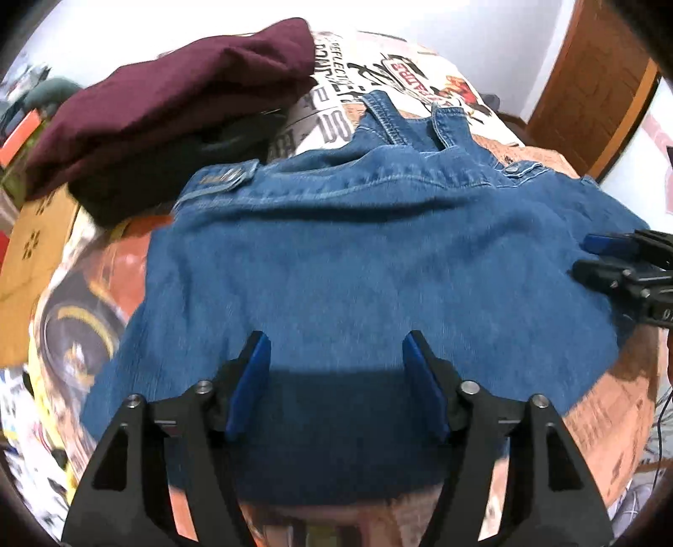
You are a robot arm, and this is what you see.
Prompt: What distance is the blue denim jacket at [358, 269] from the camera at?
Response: Its depth is about 14.0 cm.

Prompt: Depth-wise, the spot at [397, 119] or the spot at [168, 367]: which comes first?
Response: The spot at [168, 367] is closer.

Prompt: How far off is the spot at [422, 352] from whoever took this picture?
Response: Looks like 9.4 cm.

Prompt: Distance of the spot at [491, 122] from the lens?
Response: Depth: 41.3 cm.

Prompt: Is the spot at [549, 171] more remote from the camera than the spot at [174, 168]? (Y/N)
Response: Y

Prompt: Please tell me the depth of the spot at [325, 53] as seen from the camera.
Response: Depth: 38.2 cm.

